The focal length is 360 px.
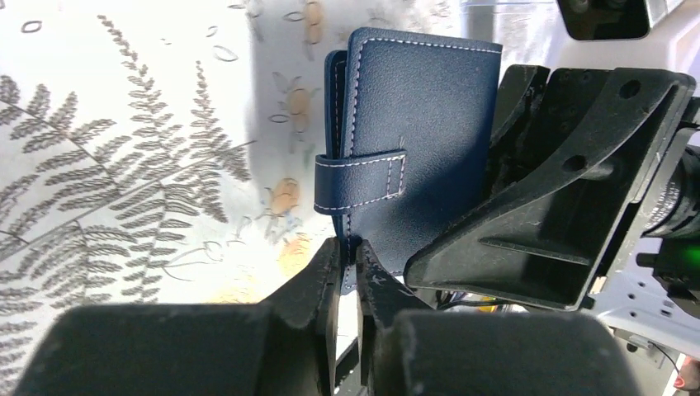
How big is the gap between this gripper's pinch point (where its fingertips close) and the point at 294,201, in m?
0.040

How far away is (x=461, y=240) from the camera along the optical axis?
141mm

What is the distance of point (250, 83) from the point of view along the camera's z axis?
0.438 feet

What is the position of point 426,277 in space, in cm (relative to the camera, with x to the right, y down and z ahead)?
(3.0, 3.1, 14.4)

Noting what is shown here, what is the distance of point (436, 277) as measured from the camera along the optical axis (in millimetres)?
145

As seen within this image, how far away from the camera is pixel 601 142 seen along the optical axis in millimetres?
134

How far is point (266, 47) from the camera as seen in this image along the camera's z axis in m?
0.135

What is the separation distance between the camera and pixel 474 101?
0.144 meters

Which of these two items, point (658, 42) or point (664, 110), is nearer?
point (664, 110)

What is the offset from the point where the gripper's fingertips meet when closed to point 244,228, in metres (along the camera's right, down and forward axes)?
(-0.044, -0.007, 0.004)

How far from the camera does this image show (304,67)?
0.504 ft

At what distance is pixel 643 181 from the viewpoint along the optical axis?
0.457 feet

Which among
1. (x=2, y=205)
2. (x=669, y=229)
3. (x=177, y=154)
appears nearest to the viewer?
(x=2, y=205)

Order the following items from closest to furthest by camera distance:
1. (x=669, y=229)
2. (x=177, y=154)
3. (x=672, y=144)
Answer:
(x=177, y=154), (x=672, y=144), (x=669, y=229)

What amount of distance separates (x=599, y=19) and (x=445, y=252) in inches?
5.57

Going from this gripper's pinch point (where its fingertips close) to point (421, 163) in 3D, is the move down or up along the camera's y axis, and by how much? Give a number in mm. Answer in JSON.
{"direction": "up", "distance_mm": 34}

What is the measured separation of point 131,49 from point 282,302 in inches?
3.23

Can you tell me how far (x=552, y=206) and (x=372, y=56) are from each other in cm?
9.8

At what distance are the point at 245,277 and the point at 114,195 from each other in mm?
71

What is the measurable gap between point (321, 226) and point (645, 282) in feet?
1.262

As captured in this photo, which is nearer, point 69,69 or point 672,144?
point 69,69

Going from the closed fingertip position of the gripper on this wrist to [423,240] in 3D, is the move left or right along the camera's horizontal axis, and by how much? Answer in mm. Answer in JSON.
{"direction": "right", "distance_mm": 34}

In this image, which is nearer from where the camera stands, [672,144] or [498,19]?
[672,144]

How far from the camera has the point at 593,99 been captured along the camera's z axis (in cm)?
15.7

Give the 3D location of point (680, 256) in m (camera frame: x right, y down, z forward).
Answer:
(0.203, 0.034, 0.216)

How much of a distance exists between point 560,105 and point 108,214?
192 mm

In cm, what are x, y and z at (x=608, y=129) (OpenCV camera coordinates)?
(9.9, -2.8, 13.5)
